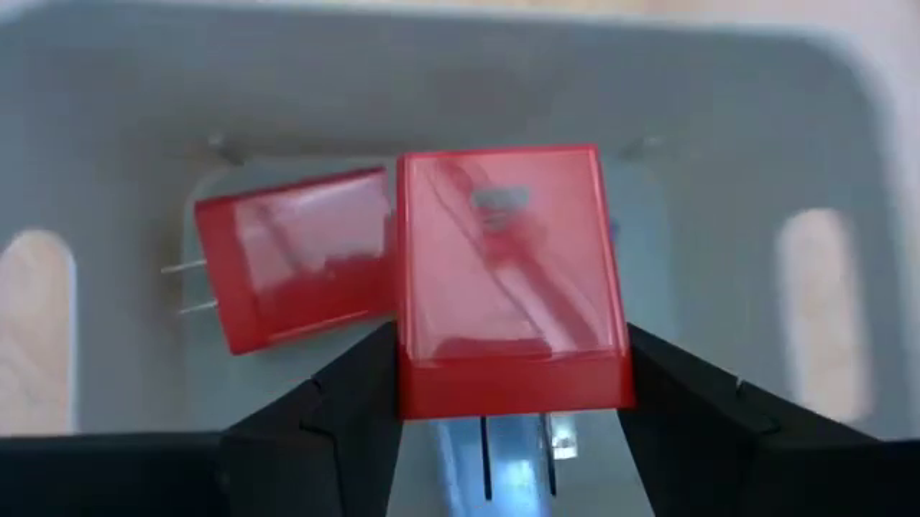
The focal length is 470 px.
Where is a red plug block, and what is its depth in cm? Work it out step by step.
Location: (295, 237)
Edges: (288, 186), (317, 331)
Span in the image = sqrt((317 - 288)**2 + (331 - 186)**2) = 148 px
Physical span ~ 4.7 cm
Depth = focal length * physical span / span in the image = 470 * 4.7 / 148 = 14.9 cm
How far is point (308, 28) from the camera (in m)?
0.10
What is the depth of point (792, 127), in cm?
12.9
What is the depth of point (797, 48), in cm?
11.7
